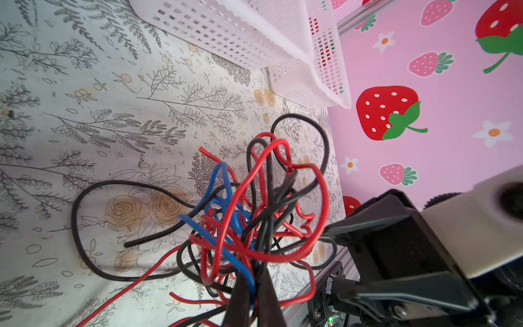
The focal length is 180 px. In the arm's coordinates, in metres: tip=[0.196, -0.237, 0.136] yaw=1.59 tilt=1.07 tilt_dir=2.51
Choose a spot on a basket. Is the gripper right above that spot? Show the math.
Basket: at (255, 36)
Going straight down, the gripper lands at: (153, 258)
Gap right in the picture ≈ 0.046 m
Gap up in the picture ≈ 0.232 m
Picture right, in the arm's axes = (cos(yaw), sin(yaw)) = (cos(1.59), sin(1.59)) = (-0.019, 1.000)
Picture up, in the arm's axes = (-sin(yaw), cos(yaw)) = (-1.000, -0.019)
Move = gap right × picture right + gap up × picture up = 0.046 × (-0.019, 1.000) + 0.232 × (-1.000, -0.019) = (-0.233, 0.042) m
New position = tip + move = (0.196, -0.237) + (-0.233, 0.042) = (-0.037, -0.195) m
Length of the move = √((-0.233)² + 0.042²) = 0.237 m
Lined up (within 0.02 m)? 0.237 ≥ 0.02, so no
